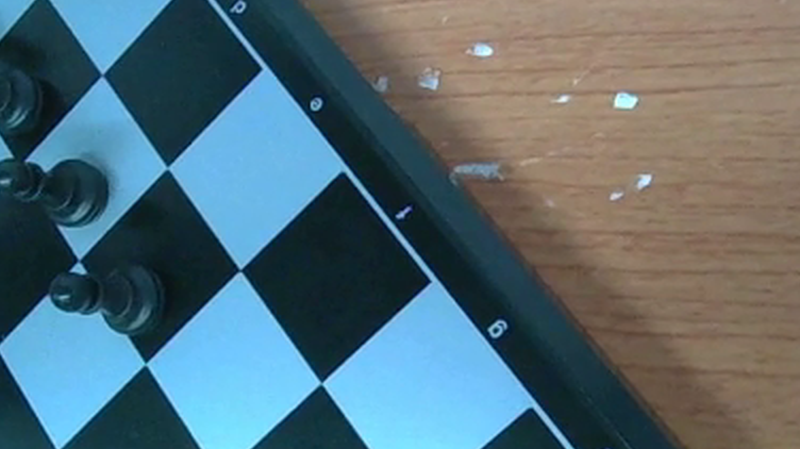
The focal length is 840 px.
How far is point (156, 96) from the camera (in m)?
0.191
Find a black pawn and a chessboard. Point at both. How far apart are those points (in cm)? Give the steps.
Black pawn: at (71, 188), depth ≈ 18.6 cm
Chessboard: at (356, 379), depth ≈ 16.9 cm
Difference across the image ≈ 7.8 cm
Depth difference = 18.6 - 16.9 = 1.7 cm
Straight-line distance = √(difference across the image² + depth difference²) = √(7.8² + 1.7²) = 8.0 cm
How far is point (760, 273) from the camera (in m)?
0.162
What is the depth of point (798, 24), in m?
0.164
